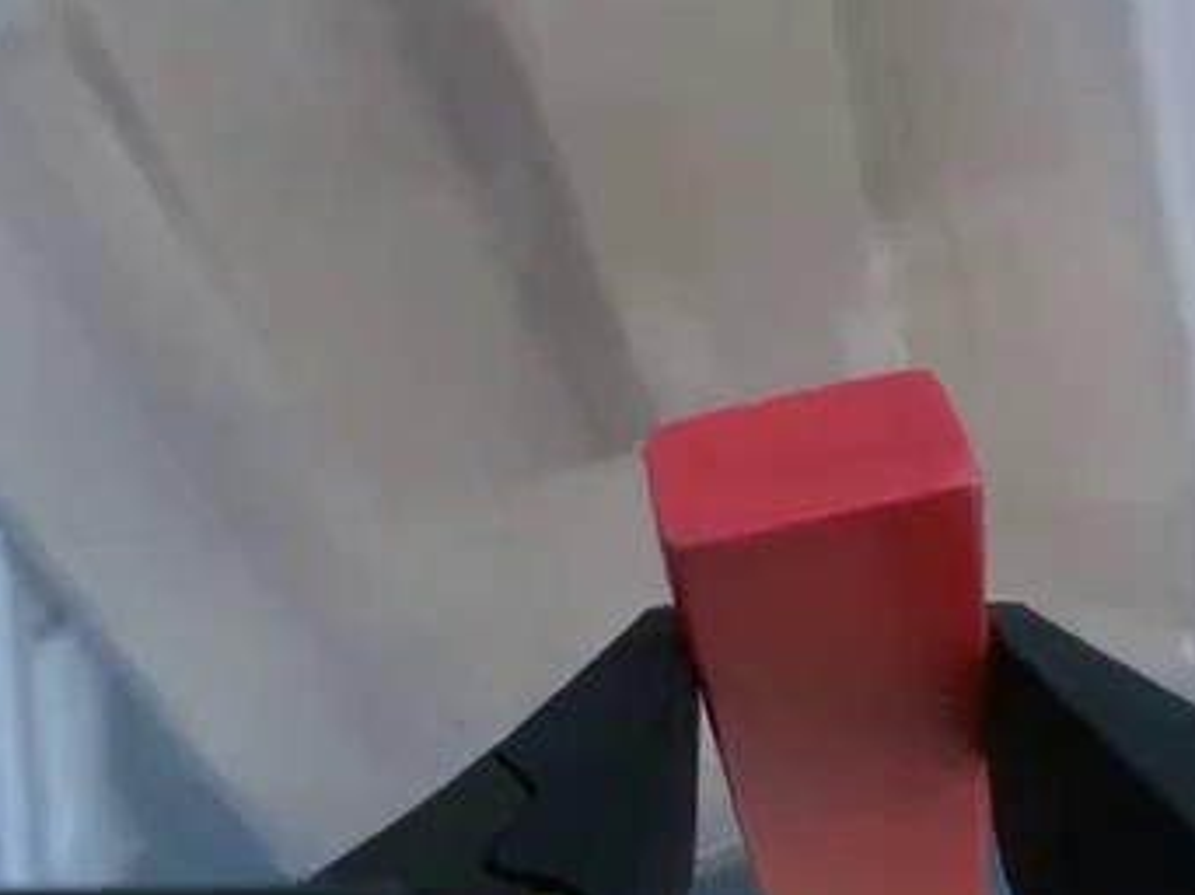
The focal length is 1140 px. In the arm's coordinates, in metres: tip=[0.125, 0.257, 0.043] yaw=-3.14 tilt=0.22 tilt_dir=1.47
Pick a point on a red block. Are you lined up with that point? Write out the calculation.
Red block: pixel (819, 666)
Where the gripper would land: (845, 651)
Offset right in the image ~ -0.003 m
Offset up in the image ~ 0.009 m
Image right, in the arm's axes = (cos(yaw), sin(yaw)) = (cos(-3.14), sin(-3.14)) = (-1.000, -0.002)
Image up, in the arm's axes = (-sin(yaw), cos(yaw)) = (0.002, -1.000)
Move = offset right * image right + offset up * image up = -0.003 * (-1.000, -0.002) + 0.009 * (0.002, -1.000) = (0.003, -0.009) m
Target = tip + move = (0.125, 0.257) + (0.003, -0.009) = (0.128, 0.248) m
Length of the move = sqrt(0.003**2 + (-0.009)**2) = 0.009 m
Lined up (within 0.02 m)? 0.009 < 0.02, so yes
